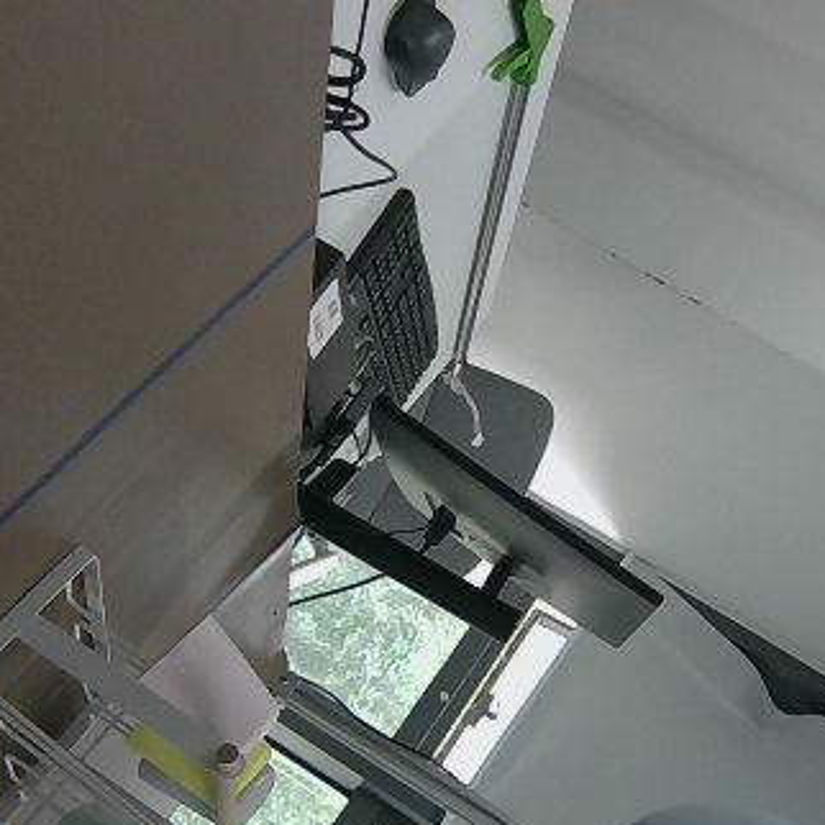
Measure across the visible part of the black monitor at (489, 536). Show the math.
True span ≈ 30.9 cm
Opposite edges: (387, 467), (629, 631)
Apparent span = √((629 - 387)² + (631 - 467)²) = 292 px
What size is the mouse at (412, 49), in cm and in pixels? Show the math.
True span ≈ 7.3 cm
Opposite edges: (395, 79), (437, 6)
Apparent span = √((437 - 395)² + (79 - 6)²) = 84 px
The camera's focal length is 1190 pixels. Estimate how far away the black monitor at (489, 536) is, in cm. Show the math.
Depth = focal length · true span / apparent span = 1190 · 30.9 / 292 = 125.9 cm
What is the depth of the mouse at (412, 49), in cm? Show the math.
Depth = focal length · true span / apparent span = 1190 · 7.3 / 84 = 103.4 cm
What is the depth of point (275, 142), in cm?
71.4
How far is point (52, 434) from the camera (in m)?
0.673
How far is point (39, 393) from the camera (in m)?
0.636
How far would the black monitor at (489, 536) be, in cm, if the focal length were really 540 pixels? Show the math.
Depth = focal length · true span / apparent span = 540 · 30.9 / 292 = 57.1 cm
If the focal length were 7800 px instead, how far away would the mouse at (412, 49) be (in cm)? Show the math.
Depth = focal length · true span / apparent span = 7800 · 7.3 / 84 = 677.9 cm
